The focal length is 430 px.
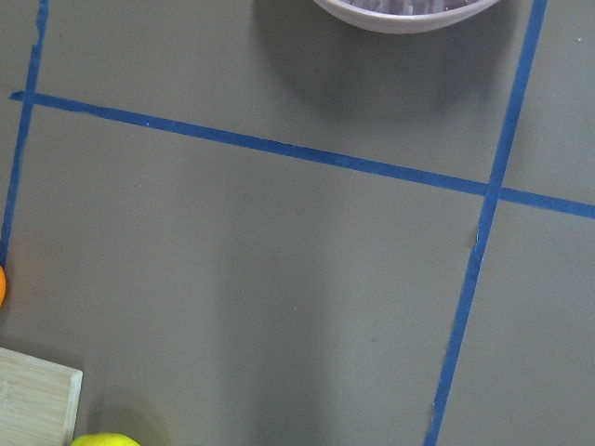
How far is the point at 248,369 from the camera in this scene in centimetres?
36.8

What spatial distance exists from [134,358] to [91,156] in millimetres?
181

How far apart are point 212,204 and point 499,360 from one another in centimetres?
26.6

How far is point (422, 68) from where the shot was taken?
336 mm

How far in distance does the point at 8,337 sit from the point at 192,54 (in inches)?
12.03

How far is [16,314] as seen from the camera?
1.282 feet

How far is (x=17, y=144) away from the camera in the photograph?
15.00 inches

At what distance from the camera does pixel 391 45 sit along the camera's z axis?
338mm

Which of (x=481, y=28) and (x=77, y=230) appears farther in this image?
(x=77, y=230)

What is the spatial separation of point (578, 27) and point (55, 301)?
1.594 ft

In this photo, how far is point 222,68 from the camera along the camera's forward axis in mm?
355

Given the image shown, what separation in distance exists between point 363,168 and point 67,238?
26.6cm

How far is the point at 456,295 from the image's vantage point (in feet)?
1.127

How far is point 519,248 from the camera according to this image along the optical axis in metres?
0.336

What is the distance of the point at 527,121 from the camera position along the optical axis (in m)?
0.330

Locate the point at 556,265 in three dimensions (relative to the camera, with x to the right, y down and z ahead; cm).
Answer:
(20.0, 3.4, 33.4)

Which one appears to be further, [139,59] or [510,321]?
[139,59]

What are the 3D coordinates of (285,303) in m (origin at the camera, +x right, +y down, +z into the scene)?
(-0.011, 0.069, 0.361)

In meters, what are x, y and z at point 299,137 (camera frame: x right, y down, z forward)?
(0.001, -0.069, 0.351)

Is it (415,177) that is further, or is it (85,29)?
(85,29)

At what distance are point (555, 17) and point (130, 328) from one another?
42.7 centimetres
